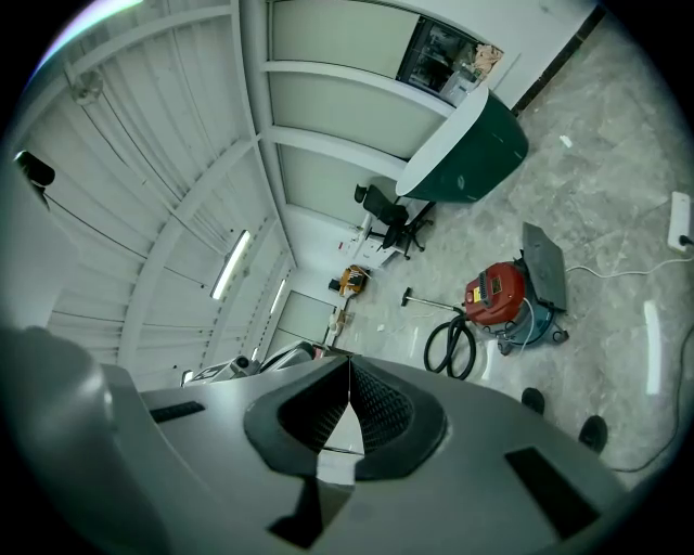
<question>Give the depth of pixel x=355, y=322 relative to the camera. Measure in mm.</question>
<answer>roughly 4460 mm</answer>
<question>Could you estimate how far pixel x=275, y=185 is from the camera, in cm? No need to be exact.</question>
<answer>roughly 279 cm</answer>
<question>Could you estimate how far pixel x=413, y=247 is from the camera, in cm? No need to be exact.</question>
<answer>roughly 239 cm</answer>
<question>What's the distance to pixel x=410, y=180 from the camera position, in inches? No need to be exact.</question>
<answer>roughly 56 in</answer>
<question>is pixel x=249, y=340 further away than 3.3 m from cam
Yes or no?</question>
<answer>yes</answer>
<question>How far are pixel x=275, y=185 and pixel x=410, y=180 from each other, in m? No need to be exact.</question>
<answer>roughly 2.56 m</answer>
